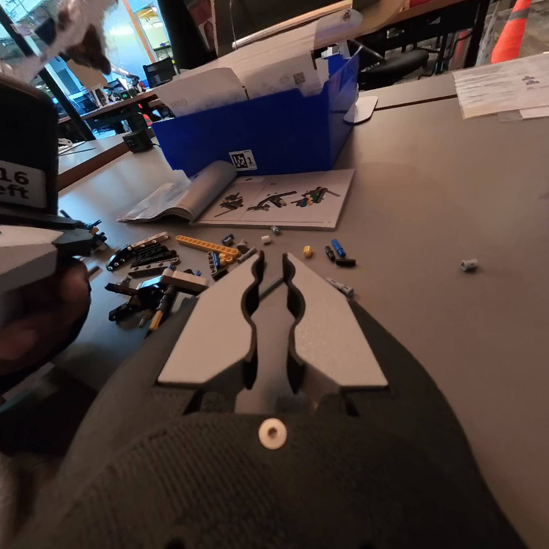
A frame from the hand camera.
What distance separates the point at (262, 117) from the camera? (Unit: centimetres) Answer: 29.1 centimetres
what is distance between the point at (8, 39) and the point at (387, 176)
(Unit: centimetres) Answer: 407.1 centimetres
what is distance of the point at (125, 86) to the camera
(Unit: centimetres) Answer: 363.9 centimetres
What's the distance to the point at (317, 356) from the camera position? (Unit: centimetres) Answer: 7.1 centimetres
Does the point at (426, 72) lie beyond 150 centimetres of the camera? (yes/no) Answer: yes
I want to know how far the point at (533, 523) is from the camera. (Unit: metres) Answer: 0.086 metres
